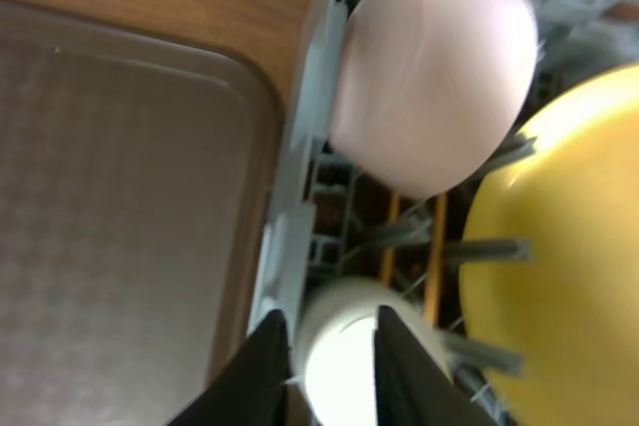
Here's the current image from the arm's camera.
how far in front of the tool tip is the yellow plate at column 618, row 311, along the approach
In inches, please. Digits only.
3.4
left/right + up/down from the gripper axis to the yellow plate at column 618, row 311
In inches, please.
right 5.5, down 2.5
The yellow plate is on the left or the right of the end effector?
right
